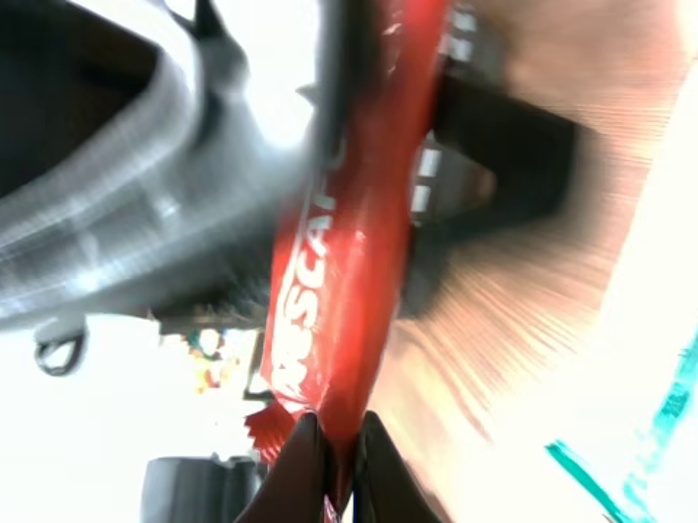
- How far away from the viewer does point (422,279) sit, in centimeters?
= 50.9
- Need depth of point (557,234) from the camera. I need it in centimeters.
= 36.4
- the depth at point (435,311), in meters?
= 0.509
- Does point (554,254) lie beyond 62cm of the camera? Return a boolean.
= false
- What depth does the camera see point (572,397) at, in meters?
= 0.325
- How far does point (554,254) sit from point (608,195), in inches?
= 2.3
